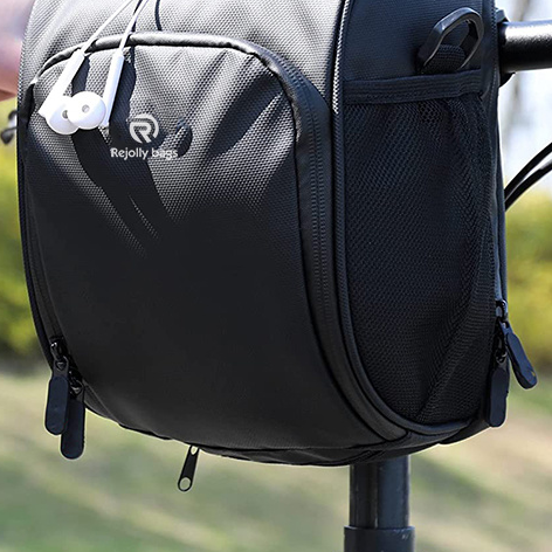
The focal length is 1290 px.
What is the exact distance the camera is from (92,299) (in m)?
0.97

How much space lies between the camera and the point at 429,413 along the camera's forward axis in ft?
3.14

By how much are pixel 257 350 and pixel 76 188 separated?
0.19 meters

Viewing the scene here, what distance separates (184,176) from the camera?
35.3 inches

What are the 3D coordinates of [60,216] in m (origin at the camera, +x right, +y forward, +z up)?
(-0.16, 0.97, 0.04)

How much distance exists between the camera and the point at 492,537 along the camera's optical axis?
6.58 m

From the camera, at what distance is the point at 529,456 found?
764 cm

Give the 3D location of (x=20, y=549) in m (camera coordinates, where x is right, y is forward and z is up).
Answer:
(-1.03, 5.23, -1.09)

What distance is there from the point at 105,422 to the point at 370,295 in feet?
18.3

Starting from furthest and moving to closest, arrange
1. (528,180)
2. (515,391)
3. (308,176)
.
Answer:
(515,391) > (528,180) > (308,176)

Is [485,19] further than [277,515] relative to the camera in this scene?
No

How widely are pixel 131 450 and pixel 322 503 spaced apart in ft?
3.18

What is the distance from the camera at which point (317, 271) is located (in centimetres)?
87

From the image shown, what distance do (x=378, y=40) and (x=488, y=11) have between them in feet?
0.40

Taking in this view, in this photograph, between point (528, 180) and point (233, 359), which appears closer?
point (233, 359)

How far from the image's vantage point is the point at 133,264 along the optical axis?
0.93m

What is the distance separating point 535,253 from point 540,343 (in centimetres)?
120

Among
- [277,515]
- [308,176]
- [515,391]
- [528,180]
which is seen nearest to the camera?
[308,176]

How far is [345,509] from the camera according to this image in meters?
6.43

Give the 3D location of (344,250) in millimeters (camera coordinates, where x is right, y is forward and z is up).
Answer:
(47, 876, 17)

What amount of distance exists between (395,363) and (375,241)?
0.09 metres

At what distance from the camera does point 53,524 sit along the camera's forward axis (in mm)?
5604

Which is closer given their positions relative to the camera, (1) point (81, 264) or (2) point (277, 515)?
(1) point (81, 264)
